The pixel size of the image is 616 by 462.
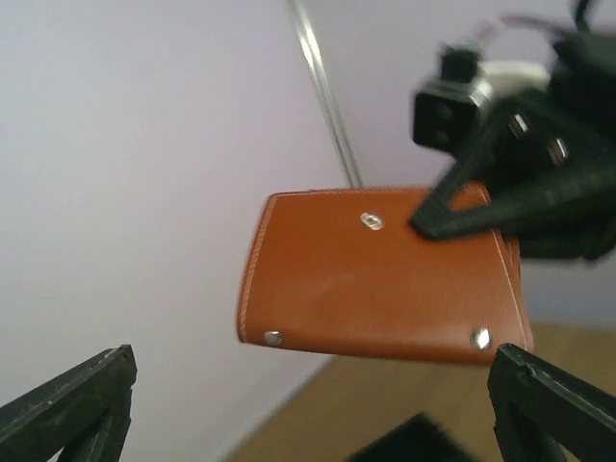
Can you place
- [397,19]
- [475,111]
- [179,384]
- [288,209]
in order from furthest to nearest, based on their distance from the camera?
[397,19], [179,384], [475,111], [288,209]

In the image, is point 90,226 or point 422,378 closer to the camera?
point 90,226

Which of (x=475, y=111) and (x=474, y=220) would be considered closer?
(x=474, y=220)

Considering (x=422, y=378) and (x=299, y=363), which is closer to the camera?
(x=422, y=378)

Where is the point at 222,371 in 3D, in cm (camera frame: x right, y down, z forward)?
(-15.4, 24.9, 69.1)

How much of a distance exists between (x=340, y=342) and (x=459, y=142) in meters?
0.154

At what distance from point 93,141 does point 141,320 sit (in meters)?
0.285

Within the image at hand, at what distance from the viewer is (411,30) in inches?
27.35

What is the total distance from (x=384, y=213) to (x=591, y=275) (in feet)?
2.134

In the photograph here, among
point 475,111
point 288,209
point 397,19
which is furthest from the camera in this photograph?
point 397,19

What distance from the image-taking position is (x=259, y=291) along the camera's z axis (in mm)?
156

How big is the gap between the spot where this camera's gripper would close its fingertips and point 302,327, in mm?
49

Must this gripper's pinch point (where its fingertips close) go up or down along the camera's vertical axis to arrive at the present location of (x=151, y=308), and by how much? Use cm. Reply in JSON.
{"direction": "down", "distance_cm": 8.5}

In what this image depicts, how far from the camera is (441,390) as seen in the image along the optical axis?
2.044 feet

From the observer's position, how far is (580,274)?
0.644m

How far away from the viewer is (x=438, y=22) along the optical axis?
657mm

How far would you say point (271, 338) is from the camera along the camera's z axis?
14.7 centimetres

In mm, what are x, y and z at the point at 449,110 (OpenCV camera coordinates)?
(84, -73, 220)

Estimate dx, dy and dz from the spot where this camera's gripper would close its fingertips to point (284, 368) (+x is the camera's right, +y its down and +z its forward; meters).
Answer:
(-0.047, 0.244, 0.693)

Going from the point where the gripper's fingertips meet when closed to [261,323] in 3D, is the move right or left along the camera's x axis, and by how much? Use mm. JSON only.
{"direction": "left", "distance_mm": 18}

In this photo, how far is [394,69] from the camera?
0.751 metres

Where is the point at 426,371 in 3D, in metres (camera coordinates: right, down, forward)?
(0.217, 0.245, 0.678)

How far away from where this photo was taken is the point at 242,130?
734mm

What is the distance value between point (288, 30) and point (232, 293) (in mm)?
571

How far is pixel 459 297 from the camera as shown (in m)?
0.139

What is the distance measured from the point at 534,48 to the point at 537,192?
570mm

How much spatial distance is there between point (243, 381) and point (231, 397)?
35 millimetres
